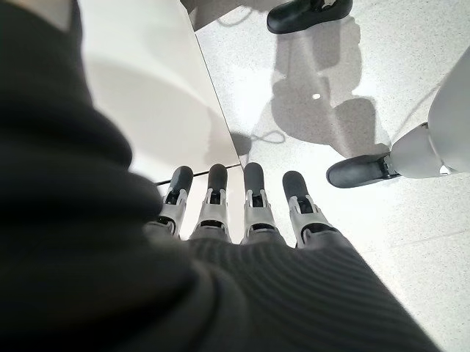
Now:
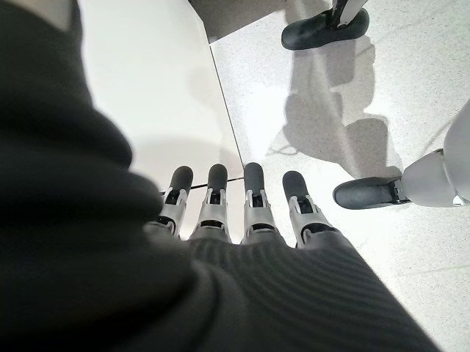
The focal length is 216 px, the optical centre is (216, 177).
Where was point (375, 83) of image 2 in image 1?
[361, 63]
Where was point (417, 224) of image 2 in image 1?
[407, 197]
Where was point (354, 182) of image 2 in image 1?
[345, 162]
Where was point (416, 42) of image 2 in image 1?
[399, 19]
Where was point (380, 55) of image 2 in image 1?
[364, 34]
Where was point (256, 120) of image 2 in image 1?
[247, 107]
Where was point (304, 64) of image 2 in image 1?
[291, 48]
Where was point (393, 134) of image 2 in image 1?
[380, 112]
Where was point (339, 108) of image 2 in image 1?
[328, 90]
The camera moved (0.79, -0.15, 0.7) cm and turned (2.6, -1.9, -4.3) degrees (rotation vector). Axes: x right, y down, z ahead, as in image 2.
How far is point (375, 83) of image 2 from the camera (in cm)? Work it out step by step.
Same point in image 1: (361, 63)
Lens distortion: small
Corrected for the turn = (361, 63) rotated by (-2.6, 1.9, 4.3) degrees = (376, 84)
Parallax in x = 376 - 375 = 1 px, too small to triangulate
Depth by eye ~ 44.8 cm
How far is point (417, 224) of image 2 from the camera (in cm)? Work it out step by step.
Same point in image 1: (407, 197)
Lens distortion: small
Corrected for the turn = (407, 197) rotated by (-2.6, 1.9, 4.3) degrees = (419, 223)
Parallax in x = 419 - 417 = 2 px, too small to triangulate
Depth by eye ~ 42.5 cm
